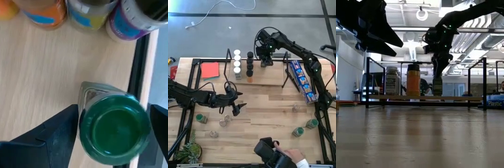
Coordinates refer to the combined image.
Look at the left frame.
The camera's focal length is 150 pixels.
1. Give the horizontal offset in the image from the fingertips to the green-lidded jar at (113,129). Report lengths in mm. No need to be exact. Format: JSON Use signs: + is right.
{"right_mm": -3}
